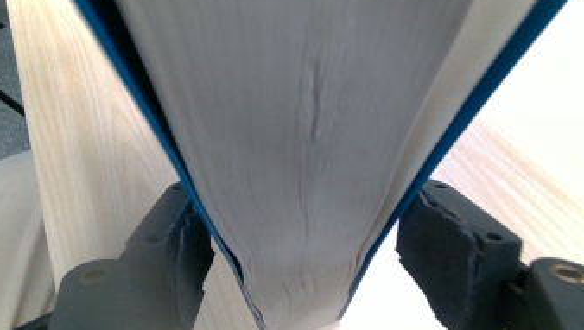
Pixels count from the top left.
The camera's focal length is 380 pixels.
### I want to know how far the point at 19,159 is from the point at 197,275. Use inches. Just the number.
14.3

### Find the distance between the page block near 313,104 and the point at 304,325. Use inches. Just the number.
6.7

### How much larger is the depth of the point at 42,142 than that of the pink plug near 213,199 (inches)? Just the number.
can't see any pink plug

